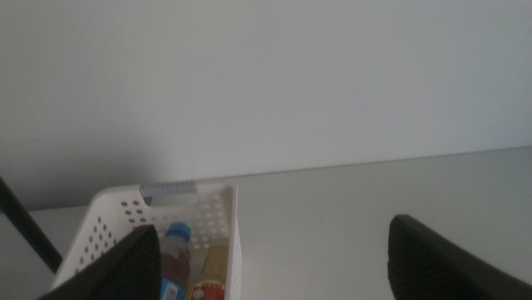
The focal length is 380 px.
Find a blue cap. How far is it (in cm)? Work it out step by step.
Pixel: (178, 229)
Endpoints: (169, 227), (190, 234)
Size in the image = √((190 - 169)² + (234 - 227)²) = 22 px
True size ≈ 2.9 cm
Depth = focal length · true size / size in the image = 380 · 2.9 / 22 = 50.1 cm
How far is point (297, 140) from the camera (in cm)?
63.4
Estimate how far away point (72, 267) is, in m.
0.407
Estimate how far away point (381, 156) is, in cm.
66.5
